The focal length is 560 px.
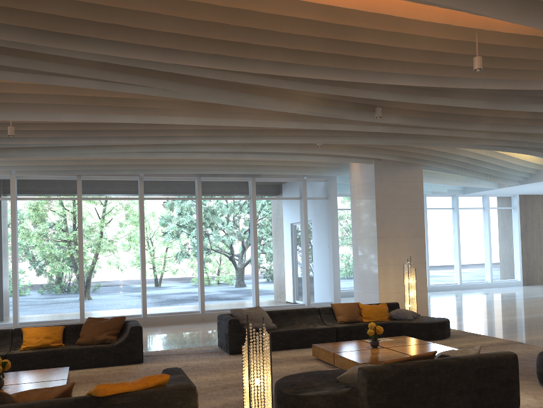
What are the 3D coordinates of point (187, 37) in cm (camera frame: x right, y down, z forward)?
(-80, -158, 546)

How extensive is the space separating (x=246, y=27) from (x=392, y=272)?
8173 millimetres

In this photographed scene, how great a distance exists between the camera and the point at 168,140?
9.39 m

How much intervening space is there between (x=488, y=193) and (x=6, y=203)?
52.1 ft

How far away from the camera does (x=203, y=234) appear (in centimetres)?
1392

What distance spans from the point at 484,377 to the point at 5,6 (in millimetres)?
5327

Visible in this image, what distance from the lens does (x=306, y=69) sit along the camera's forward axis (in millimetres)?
6130

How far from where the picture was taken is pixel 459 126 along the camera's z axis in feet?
29.2

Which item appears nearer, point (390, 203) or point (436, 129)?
point (436, 129)

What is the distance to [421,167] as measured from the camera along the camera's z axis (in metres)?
12.9

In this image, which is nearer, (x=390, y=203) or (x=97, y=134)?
(x=97, y=134)

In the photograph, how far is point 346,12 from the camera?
220 inches

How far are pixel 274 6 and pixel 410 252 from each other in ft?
27.9

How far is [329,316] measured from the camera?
10114 millimetres

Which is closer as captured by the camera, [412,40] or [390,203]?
[412,40]

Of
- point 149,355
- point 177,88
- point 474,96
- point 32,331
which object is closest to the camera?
point 177,88

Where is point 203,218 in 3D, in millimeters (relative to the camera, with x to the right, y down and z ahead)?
(-1693, 366, 13955)

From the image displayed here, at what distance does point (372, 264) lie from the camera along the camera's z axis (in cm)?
1261

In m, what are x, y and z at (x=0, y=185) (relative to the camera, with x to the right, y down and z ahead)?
(-6.01, -0.40, 12.63)

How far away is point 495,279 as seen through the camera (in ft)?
69.2

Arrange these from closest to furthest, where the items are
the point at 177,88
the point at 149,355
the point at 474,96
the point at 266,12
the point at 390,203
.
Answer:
the point at 266,12, the point at 177,88, the point at 474,96, the point at 149,355, the point at 390,203

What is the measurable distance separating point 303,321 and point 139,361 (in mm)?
2986

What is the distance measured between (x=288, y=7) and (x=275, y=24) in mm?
207
